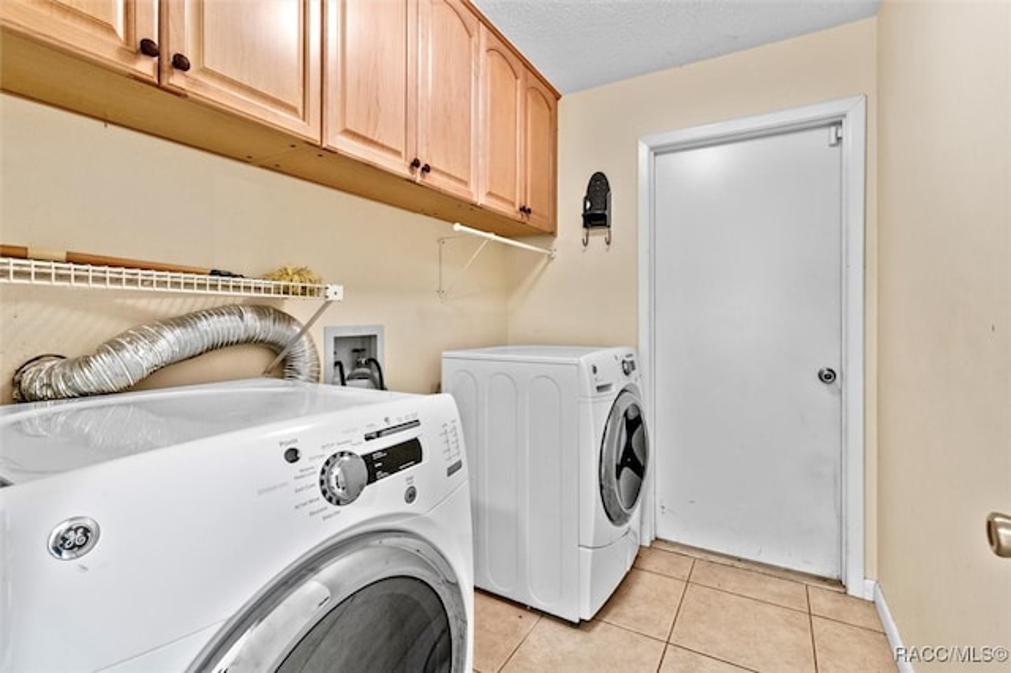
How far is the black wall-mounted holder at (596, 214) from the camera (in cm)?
236.1
